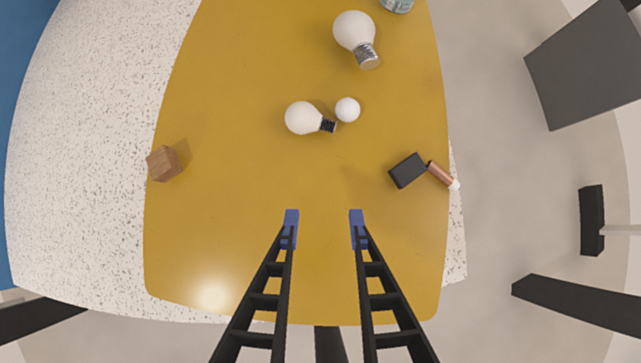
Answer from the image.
camera to the battery at x=442, y=176 distance pls
In centimetres, please. A rough figure will do. Answer in JSON. -> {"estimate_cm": 26}
camera to pixel x=518, y=76 distance pls
In centimetres, please. A rough figure will do. Answer in JSON. -> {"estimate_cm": 122}
camera to the block at x=408, y=170 distance pls
In centimetres, please. A rough figure will do. Answer in JSON. -> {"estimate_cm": 26}
camera to the ball at x=347, y=110 distance pls
In centimetres, please. A rough figure will do. Answer in JSON. -> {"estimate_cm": 25}
camera to the cube at x=163, y=164 distance pls
In centimetres, please. A rough figure will do. Answer in JSON. -> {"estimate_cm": 23}
camera to the bulb at x=306, y=119 distance pls
In centimetres, please. A rough figure will do. Answer in JSON. -> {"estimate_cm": 24}
Which is nearest the camera out of pixel x=258, y=21 and pixel x=145, y=243? Answer in JSON. -> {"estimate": "pixel x=145, y=243"}
How far away from the viewer does pixel x=252, y=190 sit (centimetres)? A rough figure will do. Answer in JSON. -> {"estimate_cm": 26}
